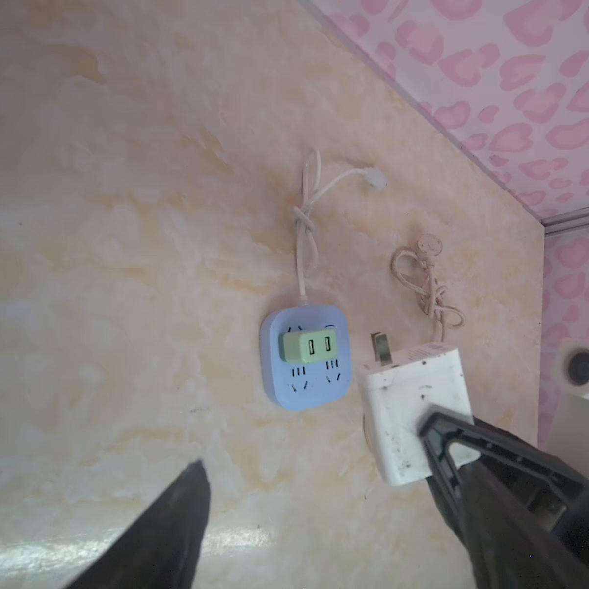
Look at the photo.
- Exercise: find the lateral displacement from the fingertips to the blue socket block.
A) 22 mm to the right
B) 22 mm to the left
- B)
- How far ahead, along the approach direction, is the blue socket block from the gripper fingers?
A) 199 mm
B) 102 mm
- A)
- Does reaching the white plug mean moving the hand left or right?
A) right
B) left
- A)
